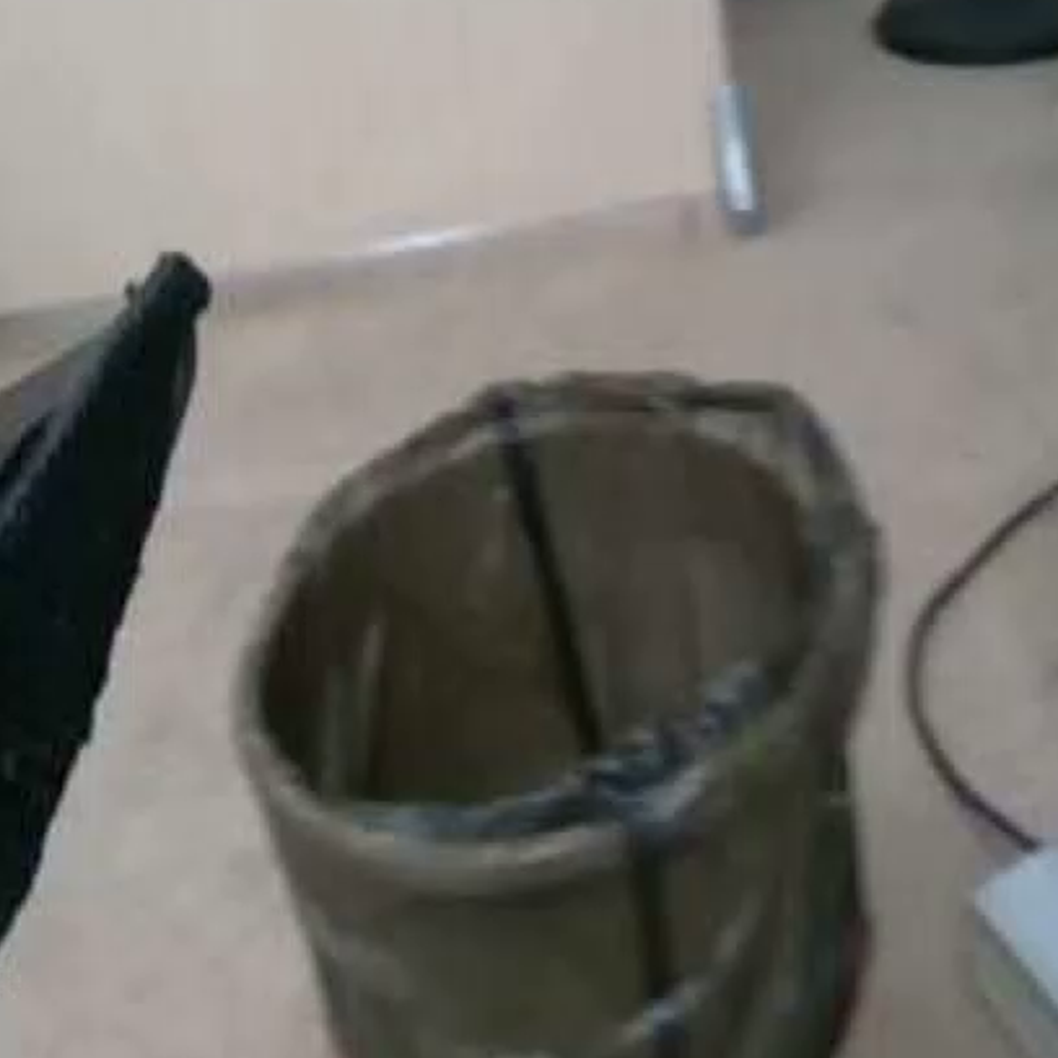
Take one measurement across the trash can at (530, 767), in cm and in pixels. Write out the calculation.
Real size ~ 20.8 cm
Opposite edges: (246, 760), (847, 775)
Size in pixels = sqrt((847 - 246)**2 + (775 - 760)**2) = 601 px
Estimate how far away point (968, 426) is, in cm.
106.8
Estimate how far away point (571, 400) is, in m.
0.592
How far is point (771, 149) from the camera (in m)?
1.668
